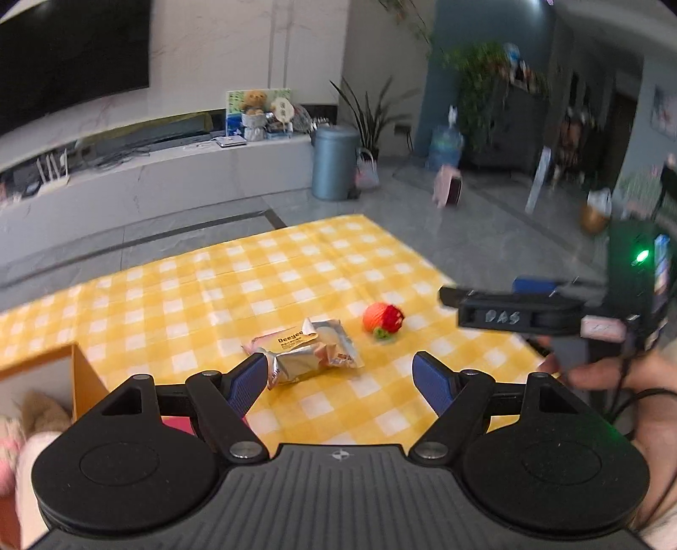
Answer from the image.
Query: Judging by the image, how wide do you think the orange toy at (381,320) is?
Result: 4.9 cm
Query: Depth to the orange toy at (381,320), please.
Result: 38.9 cm
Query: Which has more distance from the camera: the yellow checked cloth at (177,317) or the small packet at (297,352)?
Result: the yellow checked cloth
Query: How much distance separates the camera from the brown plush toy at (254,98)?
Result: 152.4 cm
